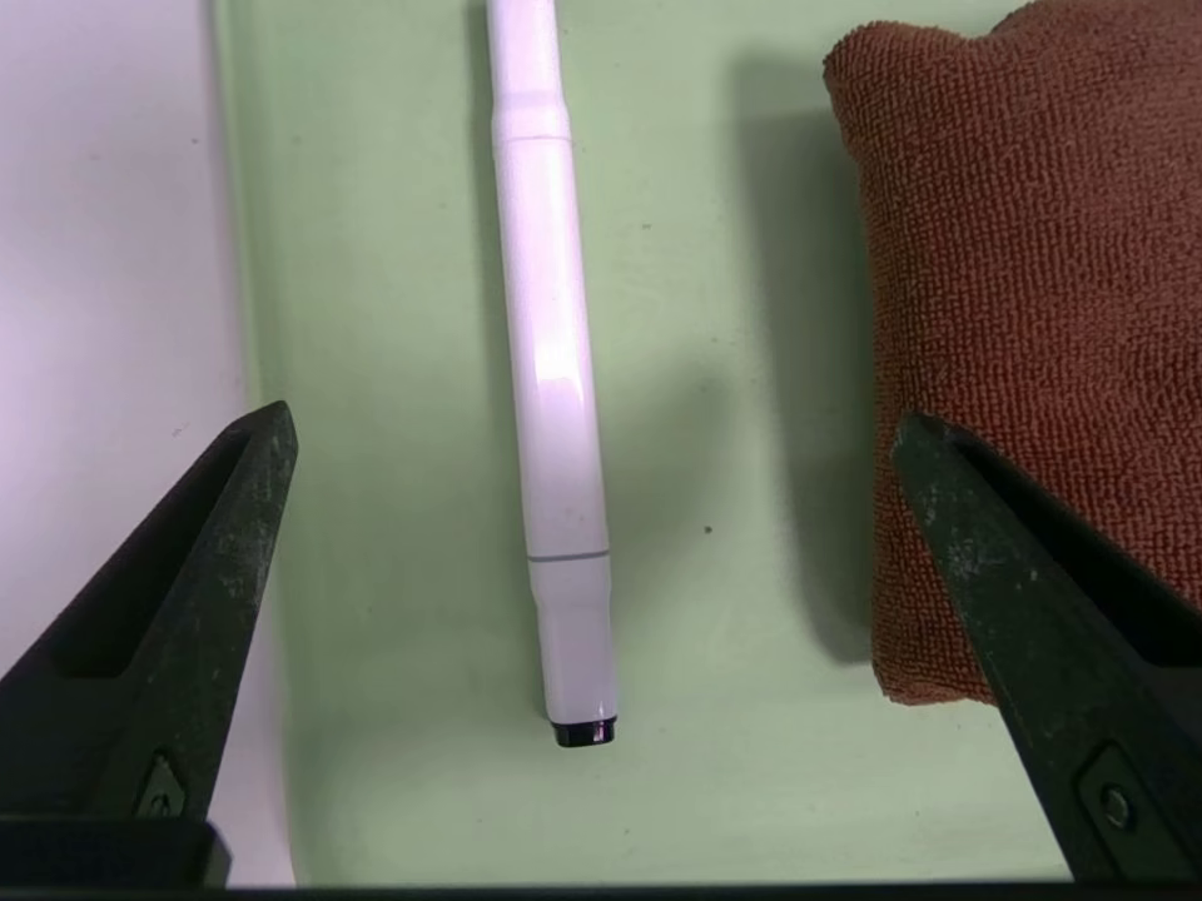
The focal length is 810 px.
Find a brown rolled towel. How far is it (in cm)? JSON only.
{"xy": [1083, 313], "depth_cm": 12.0}
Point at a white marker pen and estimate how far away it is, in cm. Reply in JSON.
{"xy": [550, 377], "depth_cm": 15.2}
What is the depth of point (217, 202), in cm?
16.8
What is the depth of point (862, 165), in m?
0.143
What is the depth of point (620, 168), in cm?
16.7
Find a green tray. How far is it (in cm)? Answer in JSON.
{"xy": [382, 627], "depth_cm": 16.4}
